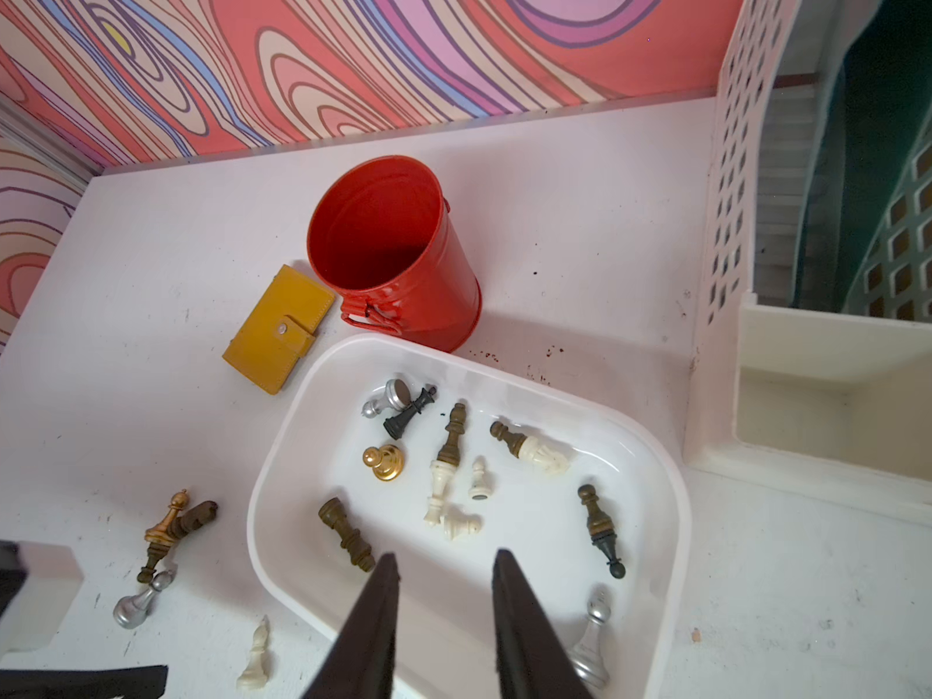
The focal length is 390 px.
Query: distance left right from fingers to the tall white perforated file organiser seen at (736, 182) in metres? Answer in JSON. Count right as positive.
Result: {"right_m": 0.172}
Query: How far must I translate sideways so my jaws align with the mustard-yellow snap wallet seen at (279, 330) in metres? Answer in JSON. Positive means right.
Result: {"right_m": -0.163}
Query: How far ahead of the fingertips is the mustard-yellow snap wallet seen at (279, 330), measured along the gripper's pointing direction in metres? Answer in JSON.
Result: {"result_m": 0.275}
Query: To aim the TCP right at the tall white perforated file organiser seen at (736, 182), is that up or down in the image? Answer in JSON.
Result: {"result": "up"}
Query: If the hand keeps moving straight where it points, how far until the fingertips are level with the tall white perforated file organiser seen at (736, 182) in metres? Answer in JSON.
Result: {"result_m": 0.191}
